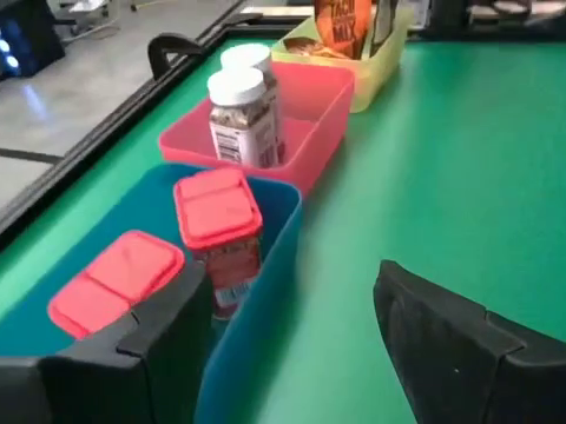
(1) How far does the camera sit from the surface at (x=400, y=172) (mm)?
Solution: 399 millimeters
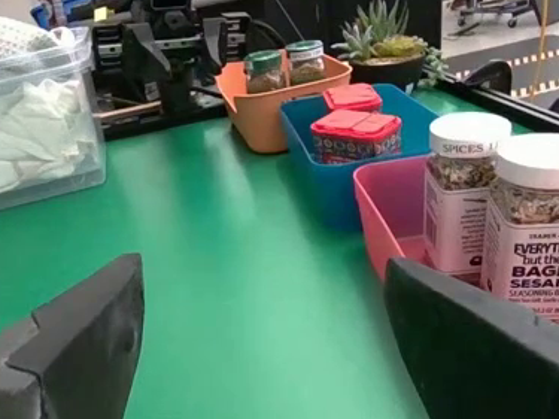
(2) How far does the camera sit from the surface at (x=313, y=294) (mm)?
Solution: 362 millimeters
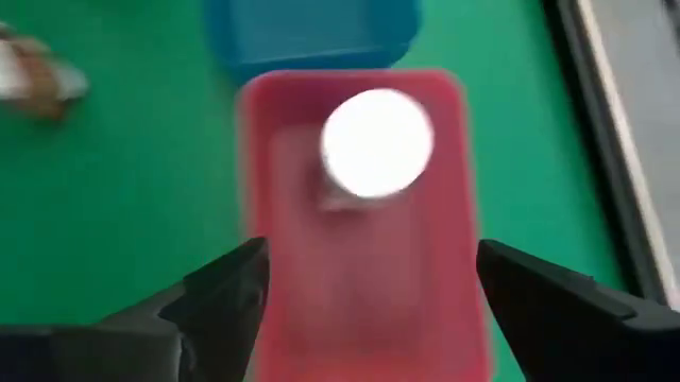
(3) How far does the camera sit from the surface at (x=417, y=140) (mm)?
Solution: 155 millimeters
